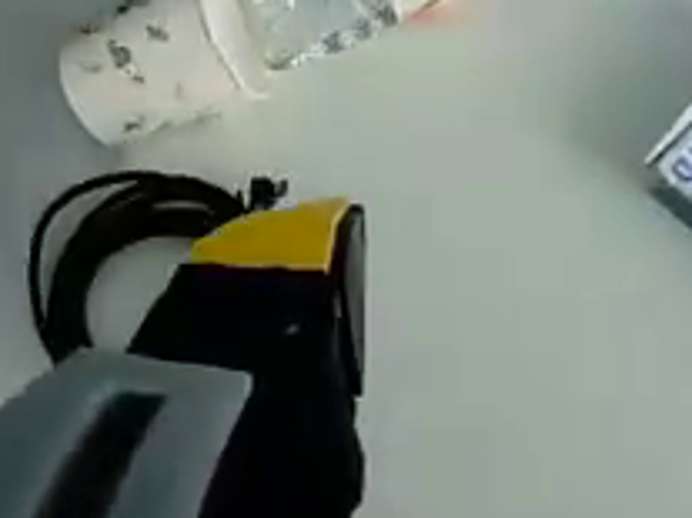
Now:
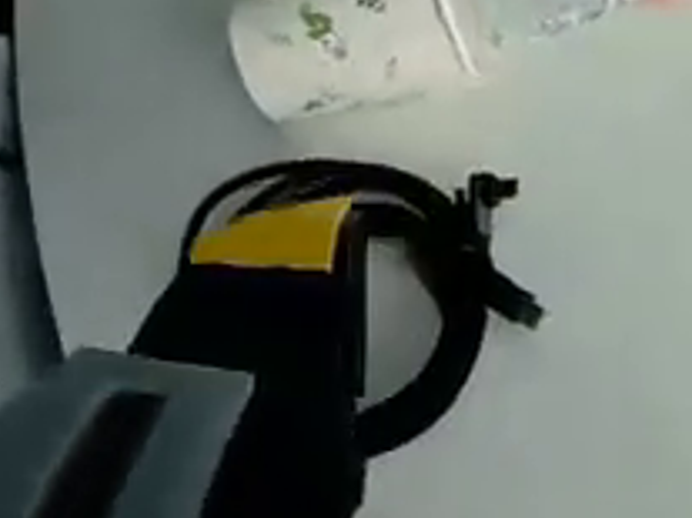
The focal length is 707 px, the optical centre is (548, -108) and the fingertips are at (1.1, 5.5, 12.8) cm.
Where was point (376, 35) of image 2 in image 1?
[164, 62]
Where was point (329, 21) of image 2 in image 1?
[128, 53]
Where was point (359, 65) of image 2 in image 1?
[154, 88]
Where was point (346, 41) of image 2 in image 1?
[142, 69]
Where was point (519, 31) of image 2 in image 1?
[297, 53]
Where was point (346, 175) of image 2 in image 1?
[150, 185]
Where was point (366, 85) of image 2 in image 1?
[164, 106]
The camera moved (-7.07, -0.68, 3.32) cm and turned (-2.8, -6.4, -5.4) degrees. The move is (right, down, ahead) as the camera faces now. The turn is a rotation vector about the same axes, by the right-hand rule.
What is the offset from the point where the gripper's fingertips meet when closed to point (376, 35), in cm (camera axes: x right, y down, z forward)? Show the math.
Match in image 1: (164, 62)
Lens distortion: too large to triangulate
Depth by eye ≈ 23.0 cm
Right of the camera ≈ -5.8 cm
Down from the camera ≈ 4.8 cm
Offset = (right, down, depth) - fingertips = (-5.8, 4.8, 23.0) - (1.1, 5.5, 12.8) = (-6.9, -0.7, 10.2) cm
Is that point where the fingertips would close? no
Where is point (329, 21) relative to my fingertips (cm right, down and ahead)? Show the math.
Match in image 1: (128, 53)
Lens distortion: too large to triangulate
Depth by eye ≈ 23.1 cm
Right of the camera ≈ -7.5 cm
Down from the camera ≈ 4.4 cm
Offset = (right, down, depth) - fingertips = (-7.5, 4.4, 23.1) - (1.1, 5.5, 12.8) = (-8.6, -1.1, 10.3) cm
Is that point where the fingertips would close? no
